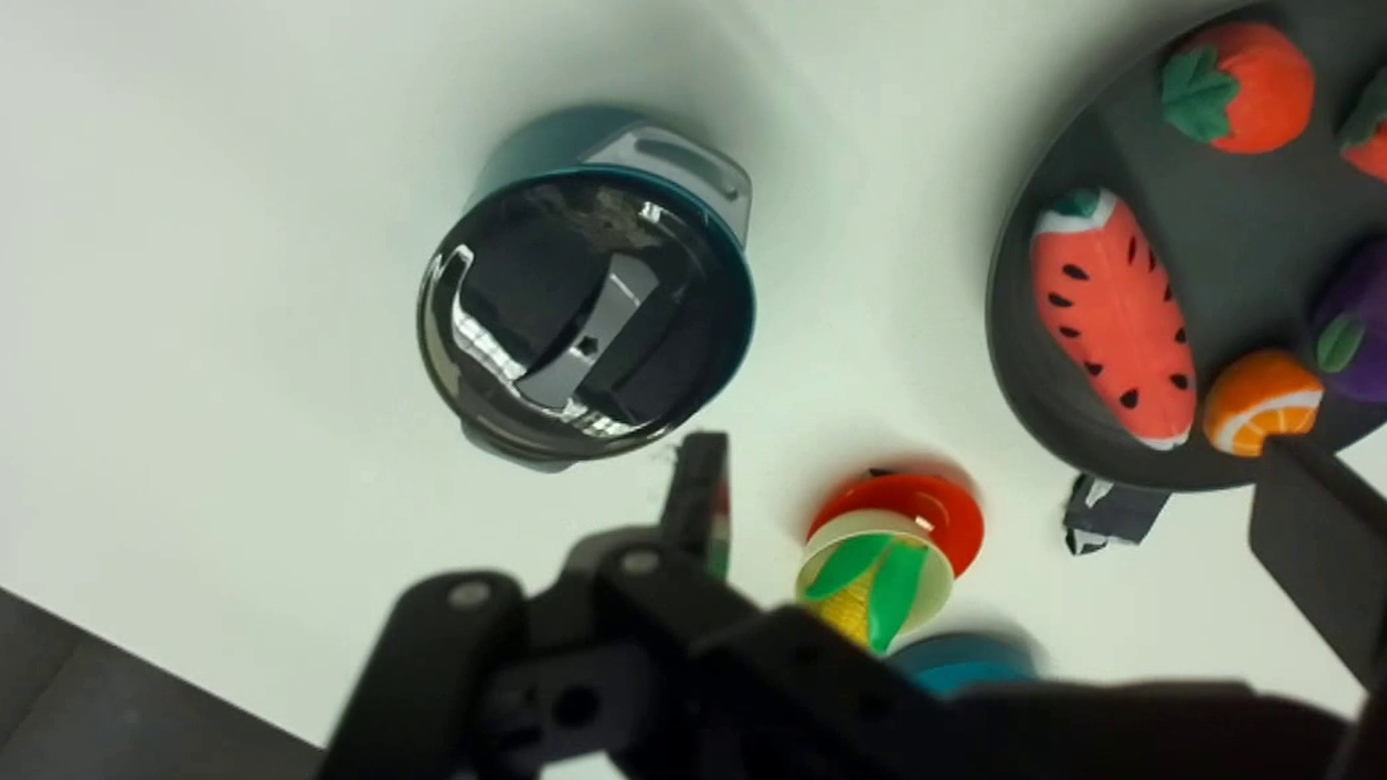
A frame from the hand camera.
Q: I'd like to know the width of the lid at column 586, row 300. I need it in centimetres.
A: About 11.9 centimeters.
Q: Guess how far the lid at column 586, row 300 is from the lens. I need it in centimetres.
A: About 34.5 centimeters.
